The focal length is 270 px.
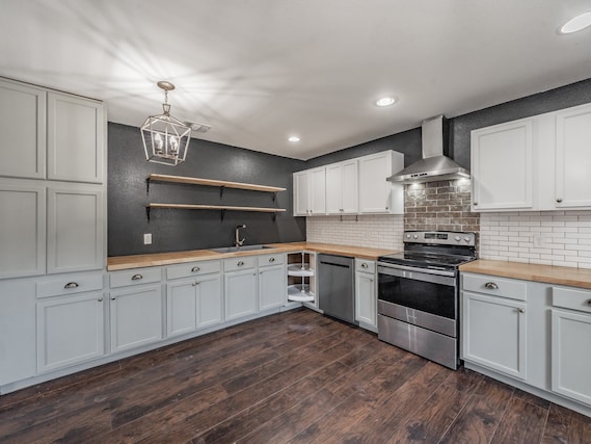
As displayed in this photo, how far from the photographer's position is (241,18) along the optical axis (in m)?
1.53

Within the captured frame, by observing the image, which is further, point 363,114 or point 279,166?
point 279,166

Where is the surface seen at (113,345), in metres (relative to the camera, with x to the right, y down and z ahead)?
(-1.70, 1.16, 2.54)

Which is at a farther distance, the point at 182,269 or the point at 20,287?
the point at 182,269

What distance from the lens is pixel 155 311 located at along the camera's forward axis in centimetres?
277

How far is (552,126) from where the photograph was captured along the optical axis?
2.13 metres

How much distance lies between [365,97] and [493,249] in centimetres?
199

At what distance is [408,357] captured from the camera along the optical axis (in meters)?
2.61

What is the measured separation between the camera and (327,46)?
176 cm

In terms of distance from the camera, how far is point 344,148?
4.20 metres

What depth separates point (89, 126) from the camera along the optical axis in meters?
2.46

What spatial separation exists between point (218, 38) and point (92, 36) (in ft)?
2.54

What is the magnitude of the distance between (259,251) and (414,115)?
2461mm

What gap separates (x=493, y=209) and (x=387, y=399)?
6.32 ft

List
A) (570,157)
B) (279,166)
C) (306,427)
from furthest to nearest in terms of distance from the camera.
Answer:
(279,166)
(570,157)
(306,427)

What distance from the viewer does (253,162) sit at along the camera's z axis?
170 inches

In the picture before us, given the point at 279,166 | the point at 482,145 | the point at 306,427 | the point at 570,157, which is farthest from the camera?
the point at 279,166

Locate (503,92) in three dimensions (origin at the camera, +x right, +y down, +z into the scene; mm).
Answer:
(1876, -1172, 2355)

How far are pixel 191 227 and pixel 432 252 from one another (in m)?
3.08

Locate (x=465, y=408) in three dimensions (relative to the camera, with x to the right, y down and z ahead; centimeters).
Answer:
(123, 134, 189)

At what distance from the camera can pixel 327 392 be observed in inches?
82.5

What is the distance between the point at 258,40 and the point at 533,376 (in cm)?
311
